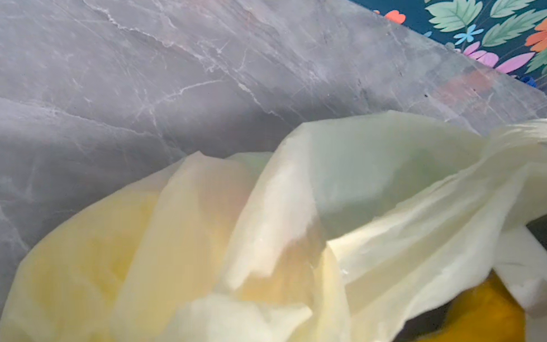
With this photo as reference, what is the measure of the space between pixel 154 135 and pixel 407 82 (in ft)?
1.08

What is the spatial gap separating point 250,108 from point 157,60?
0.253ft

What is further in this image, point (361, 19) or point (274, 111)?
point (361, 19)

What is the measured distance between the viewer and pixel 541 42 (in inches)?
27.14

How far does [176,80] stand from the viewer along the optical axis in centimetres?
25.0

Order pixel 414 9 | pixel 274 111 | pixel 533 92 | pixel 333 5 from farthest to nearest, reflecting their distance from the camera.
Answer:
pixel 533 92, pixel 414 9, pixel 333 5, pixel 274 111

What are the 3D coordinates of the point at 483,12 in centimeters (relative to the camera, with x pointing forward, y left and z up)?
(60.4, -25.6, 19.4)

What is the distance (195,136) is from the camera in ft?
0.79

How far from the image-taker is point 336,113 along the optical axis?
1.167 ft

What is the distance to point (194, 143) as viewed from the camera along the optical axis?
0.24m

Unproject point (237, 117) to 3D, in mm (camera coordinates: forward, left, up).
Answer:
(274, 28, 36)

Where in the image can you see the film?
[219, 300]

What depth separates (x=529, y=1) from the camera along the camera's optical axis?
24.02 inches

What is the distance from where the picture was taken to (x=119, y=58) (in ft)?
0.74

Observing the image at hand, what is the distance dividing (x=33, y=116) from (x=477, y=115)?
0.51 m

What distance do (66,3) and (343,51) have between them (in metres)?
0.28

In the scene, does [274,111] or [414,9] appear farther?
[414,9]

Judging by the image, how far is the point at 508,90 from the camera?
0.65 metres
